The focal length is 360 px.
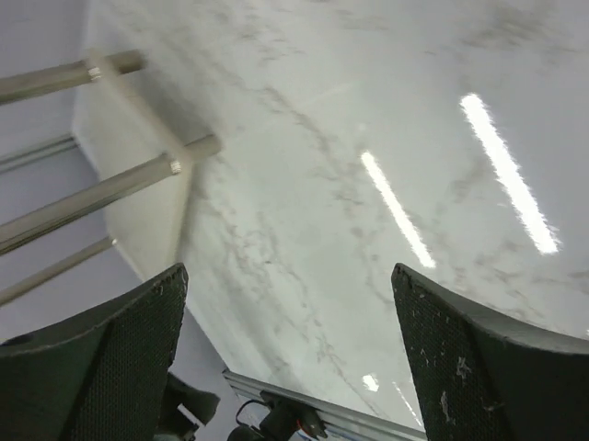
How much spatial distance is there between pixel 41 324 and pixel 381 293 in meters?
0.788

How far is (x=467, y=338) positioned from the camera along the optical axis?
85 millimetres

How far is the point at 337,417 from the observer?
601 mm

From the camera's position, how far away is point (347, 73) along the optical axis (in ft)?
0.893

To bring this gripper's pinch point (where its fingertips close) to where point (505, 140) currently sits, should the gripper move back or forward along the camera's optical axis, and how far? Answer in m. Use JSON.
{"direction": "forward", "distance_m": 0.072}

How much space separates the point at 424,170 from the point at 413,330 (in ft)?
0.574

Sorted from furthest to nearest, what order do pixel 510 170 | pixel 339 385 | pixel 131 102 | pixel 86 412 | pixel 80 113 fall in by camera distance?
pixel 80 113, pixel 339 385, pixel 131 102, pixel 510 170, pixel 86 412

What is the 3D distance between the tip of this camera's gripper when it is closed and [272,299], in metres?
0.412

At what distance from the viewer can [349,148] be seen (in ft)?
1.007

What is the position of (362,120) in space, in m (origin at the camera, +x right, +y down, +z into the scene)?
(0.055, -0.080, 0.284)

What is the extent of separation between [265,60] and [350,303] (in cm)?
27.5

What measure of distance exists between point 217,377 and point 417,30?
980 millimetres

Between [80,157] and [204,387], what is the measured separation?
0.672 m

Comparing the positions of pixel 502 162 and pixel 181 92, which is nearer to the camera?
pixel 502 162

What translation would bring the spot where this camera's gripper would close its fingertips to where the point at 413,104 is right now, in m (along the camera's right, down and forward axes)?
(0.086, -0.102, 0.101)

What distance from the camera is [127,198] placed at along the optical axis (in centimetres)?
57.3

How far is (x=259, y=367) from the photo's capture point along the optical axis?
0.743m

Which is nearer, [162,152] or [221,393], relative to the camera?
[162,152]

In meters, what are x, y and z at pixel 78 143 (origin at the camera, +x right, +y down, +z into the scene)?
(-0.522, -0.190, 0.870)

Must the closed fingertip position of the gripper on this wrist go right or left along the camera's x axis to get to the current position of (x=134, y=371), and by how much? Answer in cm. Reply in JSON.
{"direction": "left", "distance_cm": 4.2}

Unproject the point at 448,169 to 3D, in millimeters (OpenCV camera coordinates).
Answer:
(111, -37, 256)

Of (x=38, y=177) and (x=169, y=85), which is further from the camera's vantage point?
(x=38, y=177)

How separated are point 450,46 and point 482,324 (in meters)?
0.193

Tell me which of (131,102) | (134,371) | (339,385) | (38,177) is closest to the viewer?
(134,371)

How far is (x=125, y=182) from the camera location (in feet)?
1.193

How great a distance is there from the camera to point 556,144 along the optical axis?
20.4 centimetres

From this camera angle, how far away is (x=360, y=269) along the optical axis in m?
0.375
